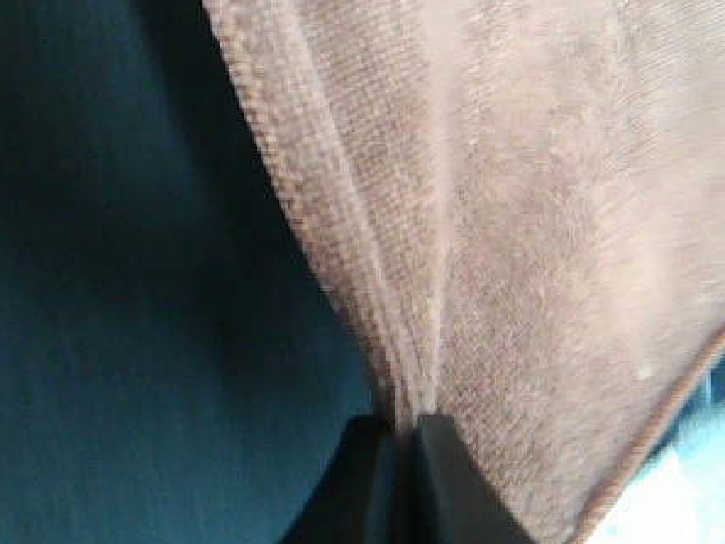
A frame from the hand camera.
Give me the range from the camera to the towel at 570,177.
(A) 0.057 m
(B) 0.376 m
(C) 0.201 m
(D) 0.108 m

(C) 0.201 m

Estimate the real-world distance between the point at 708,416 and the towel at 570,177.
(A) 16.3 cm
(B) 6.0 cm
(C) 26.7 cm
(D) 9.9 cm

(D) 9.9 cm

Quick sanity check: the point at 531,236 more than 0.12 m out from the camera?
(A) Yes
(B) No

(A) Yes

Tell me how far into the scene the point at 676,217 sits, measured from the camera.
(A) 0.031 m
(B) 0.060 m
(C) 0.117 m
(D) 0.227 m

(D) 0.227 m

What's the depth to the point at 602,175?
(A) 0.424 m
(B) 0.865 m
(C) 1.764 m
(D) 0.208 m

(D) 0.208 m

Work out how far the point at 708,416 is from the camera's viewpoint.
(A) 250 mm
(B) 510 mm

(A) 250 mm

